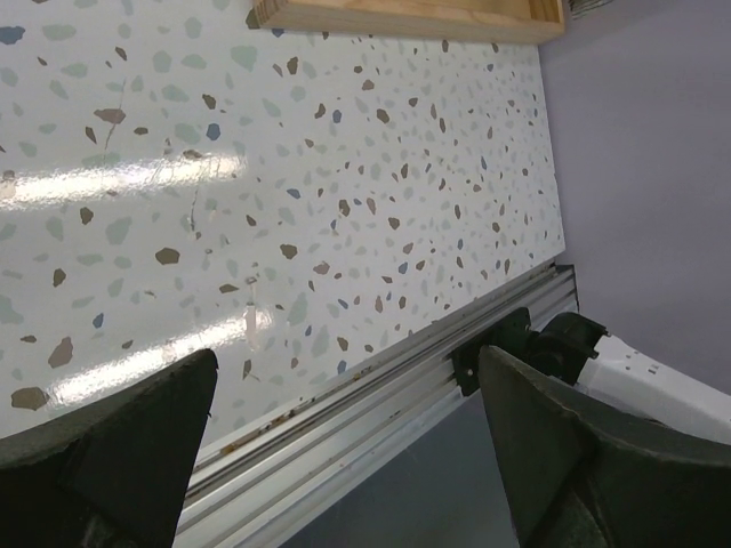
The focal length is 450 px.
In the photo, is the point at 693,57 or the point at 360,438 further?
the point at 693,57

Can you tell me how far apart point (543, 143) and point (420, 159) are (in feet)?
1.13

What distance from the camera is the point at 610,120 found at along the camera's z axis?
0.75 metres

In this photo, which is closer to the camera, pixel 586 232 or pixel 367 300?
pixel 367 300

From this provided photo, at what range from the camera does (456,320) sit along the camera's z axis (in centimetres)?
62.9

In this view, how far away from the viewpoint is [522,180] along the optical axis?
74.9 cm

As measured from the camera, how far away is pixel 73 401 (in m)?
0.32

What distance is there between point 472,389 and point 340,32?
0.49 meters

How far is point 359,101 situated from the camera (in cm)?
50.6

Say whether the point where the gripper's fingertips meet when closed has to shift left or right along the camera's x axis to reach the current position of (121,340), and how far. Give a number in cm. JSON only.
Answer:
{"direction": "left", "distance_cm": 18.6}

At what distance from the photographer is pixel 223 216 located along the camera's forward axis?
398 millimetres

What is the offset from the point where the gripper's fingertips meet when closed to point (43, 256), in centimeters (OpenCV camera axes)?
(-22.3, -3.9, 16.1)

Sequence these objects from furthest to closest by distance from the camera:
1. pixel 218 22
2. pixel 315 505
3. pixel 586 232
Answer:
1. pixel 586 232
2. pixel 315 505
3. pixel 218 22

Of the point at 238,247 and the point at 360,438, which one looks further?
the point at 360,438

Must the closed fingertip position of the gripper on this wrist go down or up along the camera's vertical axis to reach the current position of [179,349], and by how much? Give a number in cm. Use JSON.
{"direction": "down", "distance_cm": 3.6}

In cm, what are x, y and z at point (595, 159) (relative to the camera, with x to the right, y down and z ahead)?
(39.5, -21.0, 78.3)

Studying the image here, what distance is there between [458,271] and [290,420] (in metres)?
0.31

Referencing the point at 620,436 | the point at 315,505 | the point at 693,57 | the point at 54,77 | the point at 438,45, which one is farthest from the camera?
the point at 693,57

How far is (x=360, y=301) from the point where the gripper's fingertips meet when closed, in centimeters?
35.8

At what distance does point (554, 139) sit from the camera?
2.703 ft

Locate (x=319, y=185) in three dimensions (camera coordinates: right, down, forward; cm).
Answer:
(-5.6, -9.7, 46.9)

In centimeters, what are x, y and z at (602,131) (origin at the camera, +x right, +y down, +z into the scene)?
(39.7, -25.2, 76.2)

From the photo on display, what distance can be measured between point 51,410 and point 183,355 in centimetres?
9.6

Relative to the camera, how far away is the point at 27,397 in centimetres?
30.3

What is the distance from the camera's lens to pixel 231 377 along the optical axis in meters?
0.40

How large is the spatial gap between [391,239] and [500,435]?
425 millimetres

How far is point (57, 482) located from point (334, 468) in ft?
1.45
